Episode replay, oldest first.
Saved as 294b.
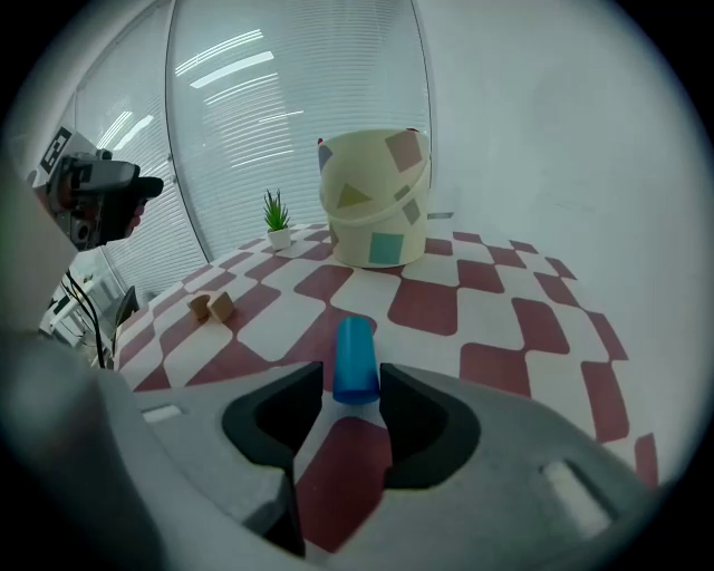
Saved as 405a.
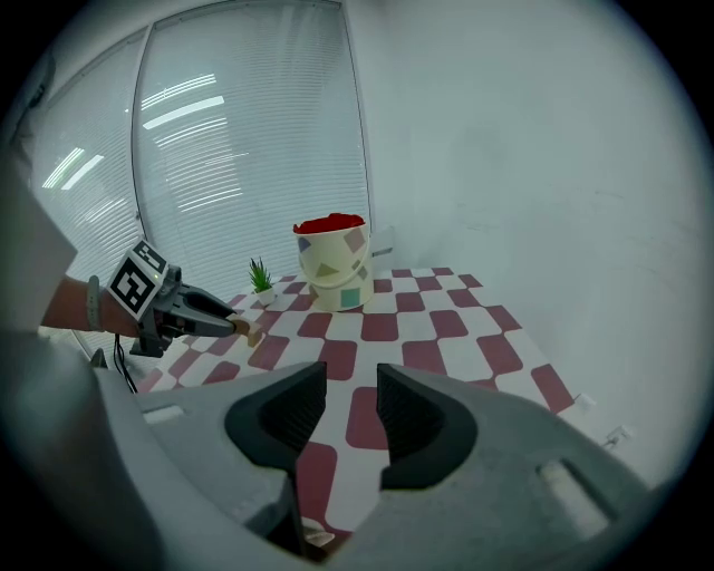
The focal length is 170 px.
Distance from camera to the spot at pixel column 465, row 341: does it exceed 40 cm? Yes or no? no
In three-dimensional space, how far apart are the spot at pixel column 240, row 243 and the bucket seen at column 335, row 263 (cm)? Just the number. 57.6
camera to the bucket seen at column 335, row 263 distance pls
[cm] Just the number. 34.8
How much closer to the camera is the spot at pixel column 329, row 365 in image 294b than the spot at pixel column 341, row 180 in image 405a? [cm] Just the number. 59.8
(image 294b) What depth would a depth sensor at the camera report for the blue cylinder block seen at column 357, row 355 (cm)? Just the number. 10.7
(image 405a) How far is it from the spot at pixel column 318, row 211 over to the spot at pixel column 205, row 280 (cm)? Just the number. 62.6
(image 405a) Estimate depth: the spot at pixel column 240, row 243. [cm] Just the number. 65.5
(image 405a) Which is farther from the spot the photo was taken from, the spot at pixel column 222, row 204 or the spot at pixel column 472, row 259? spot at pixel column 472, row 259
